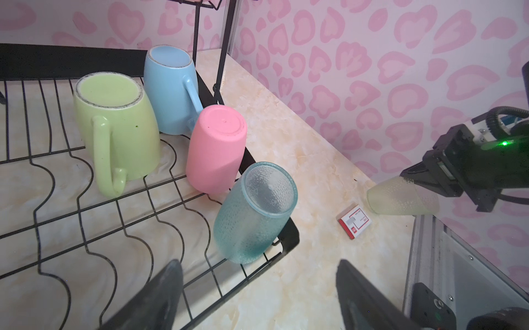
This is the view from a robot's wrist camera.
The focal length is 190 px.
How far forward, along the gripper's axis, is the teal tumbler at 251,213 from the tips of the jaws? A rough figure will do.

0.07 m.

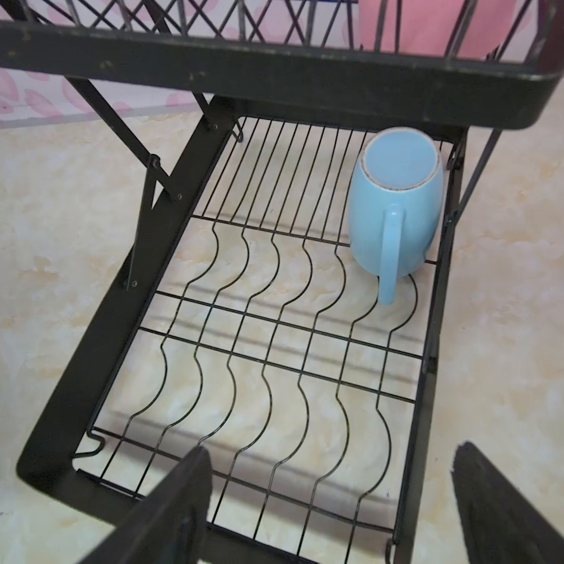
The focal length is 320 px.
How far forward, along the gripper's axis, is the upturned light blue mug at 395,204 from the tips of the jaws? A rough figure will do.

0.16 m.

